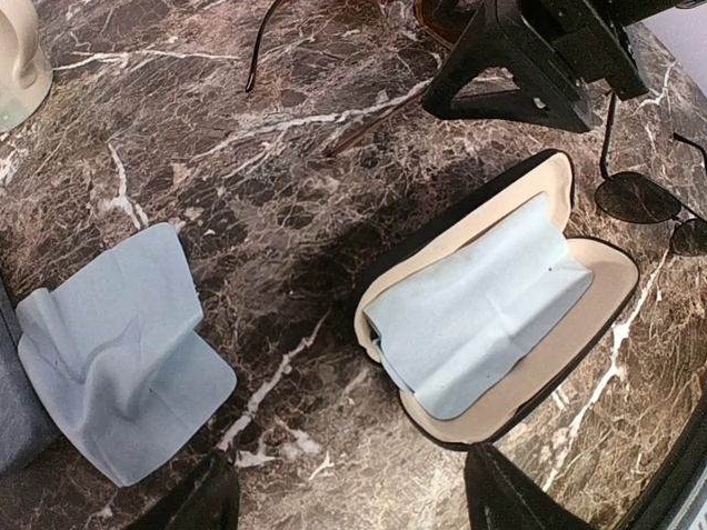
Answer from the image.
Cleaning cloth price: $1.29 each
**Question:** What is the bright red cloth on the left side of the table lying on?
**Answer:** The cloth on the left is pale blue, not red, and it lies on a brown marble-patterned surface.

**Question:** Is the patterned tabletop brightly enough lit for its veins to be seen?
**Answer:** Yes, the light is bright enough to show the pale veins clearly.

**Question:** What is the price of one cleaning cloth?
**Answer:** $1.29

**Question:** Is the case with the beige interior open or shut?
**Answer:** The case is open.

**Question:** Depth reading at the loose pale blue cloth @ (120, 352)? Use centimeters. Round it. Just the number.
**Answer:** 16

